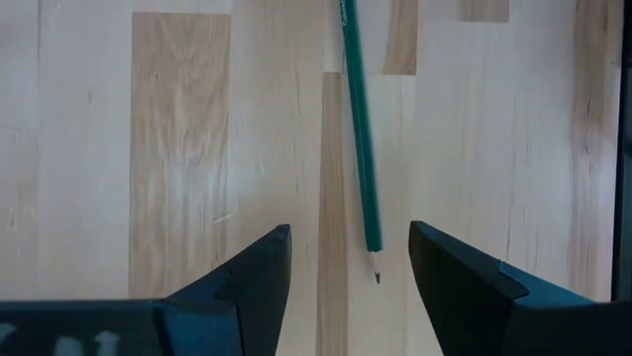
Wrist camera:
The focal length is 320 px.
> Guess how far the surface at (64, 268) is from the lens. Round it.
Around 15 centimetres.
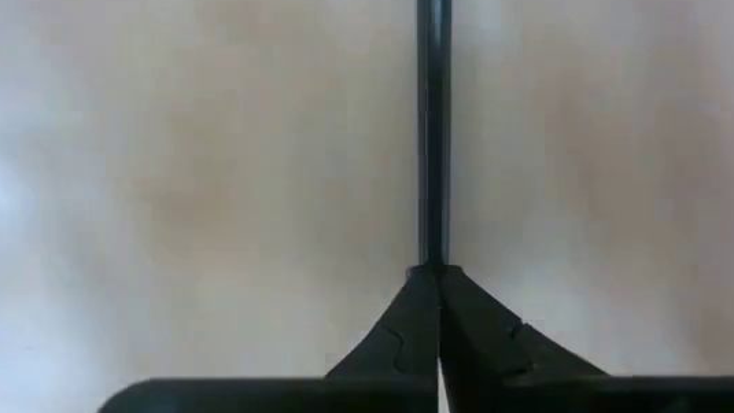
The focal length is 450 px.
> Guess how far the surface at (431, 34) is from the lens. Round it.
Around 9 centimetres.
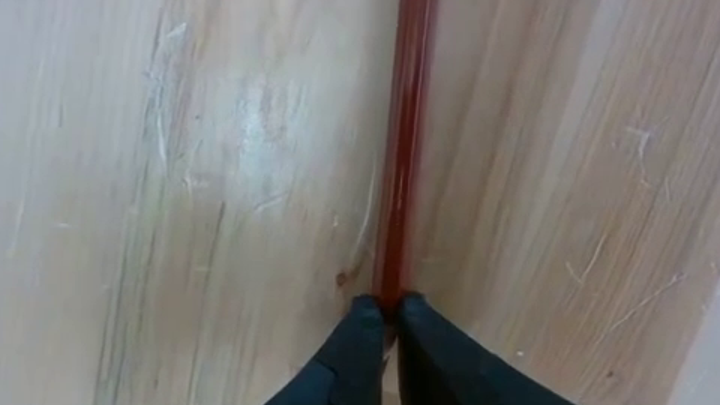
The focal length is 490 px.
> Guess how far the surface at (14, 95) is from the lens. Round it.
Around 10 centimetres.
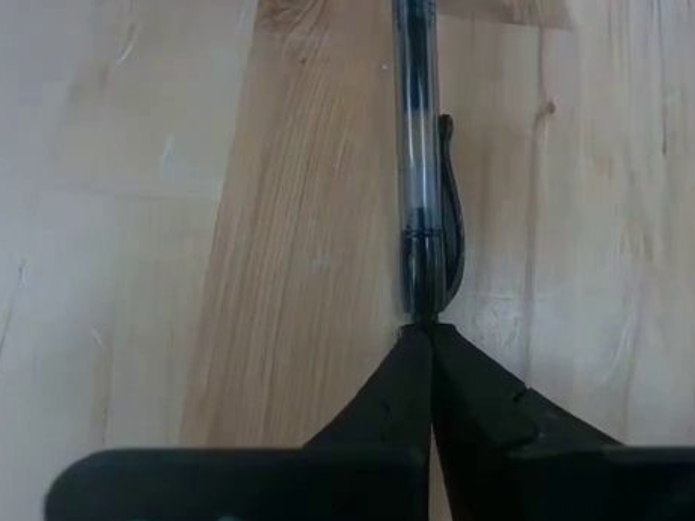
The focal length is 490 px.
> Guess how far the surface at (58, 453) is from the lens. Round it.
Around 11 centimetres.
